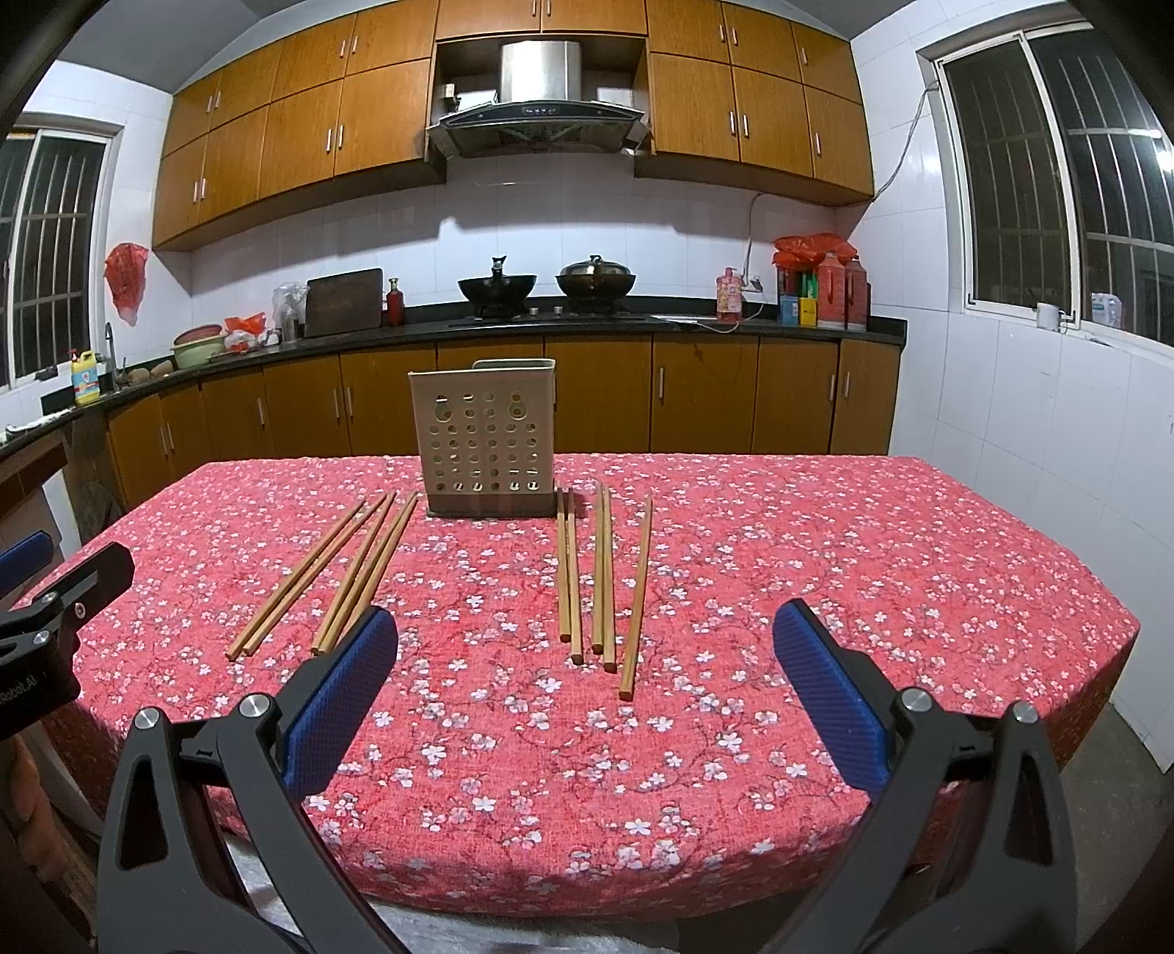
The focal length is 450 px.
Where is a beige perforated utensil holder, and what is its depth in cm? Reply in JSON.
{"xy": [486, 419], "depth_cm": 40.0}
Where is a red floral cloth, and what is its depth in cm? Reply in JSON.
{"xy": [499, 780], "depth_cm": 17.5}
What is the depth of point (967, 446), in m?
1.274
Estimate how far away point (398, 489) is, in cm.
49.4
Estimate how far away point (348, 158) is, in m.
1.329
